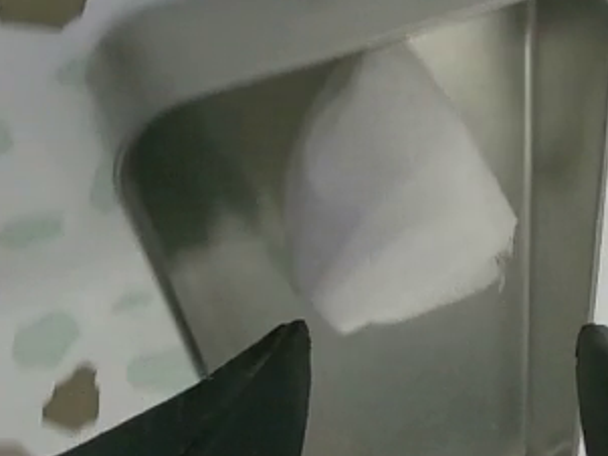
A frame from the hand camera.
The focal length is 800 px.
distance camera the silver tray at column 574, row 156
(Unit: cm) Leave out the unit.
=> 16.5
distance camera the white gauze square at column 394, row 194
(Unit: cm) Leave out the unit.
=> 14.6
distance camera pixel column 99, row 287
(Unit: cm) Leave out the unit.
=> 16.6
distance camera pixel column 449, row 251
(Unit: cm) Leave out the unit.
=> 15.1
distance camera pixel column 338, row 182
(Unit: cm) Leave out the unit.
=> 15.0
